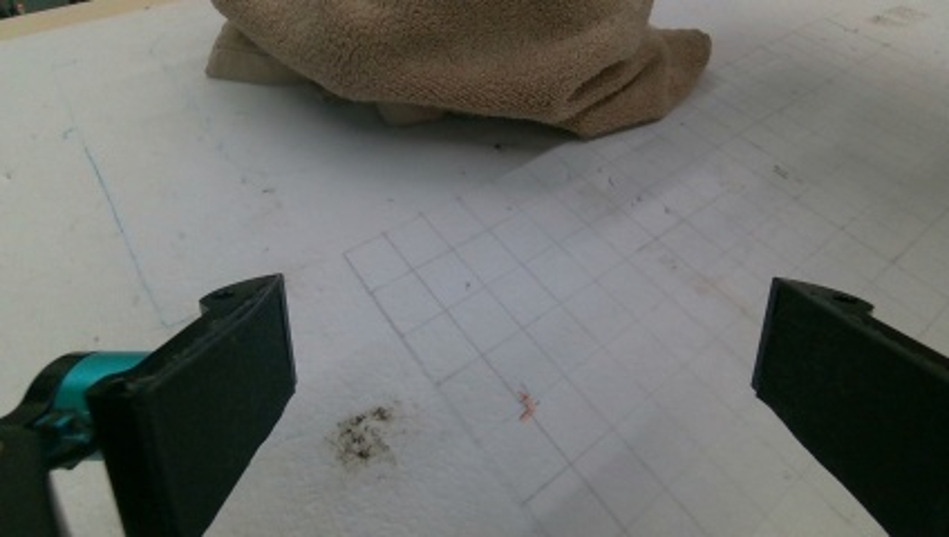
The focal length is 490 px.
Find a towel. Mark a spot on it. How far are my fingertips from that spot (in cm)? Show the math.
Where the fingertips would meet: pixel (516, 300), depth ≈ 11.4 cm
Towel: pixel (471, 57), depth ≈ 22.4 cm
Ahead = object depth - fingertip depth = 22.4 - 11.4 = 11.0 cm
Right of the fingertips ≈ -1.1 cm
Down from the fingertips ≈ -10.5 cm
Total distance = √(ahead² + right² + down²) = √(11.0² + (-1.1)² + (-10.5)²) = 15.2 cm
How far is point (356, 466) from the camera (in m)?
0.153
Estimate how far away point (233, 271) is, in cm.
19.6
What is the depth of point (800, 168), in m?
0.256
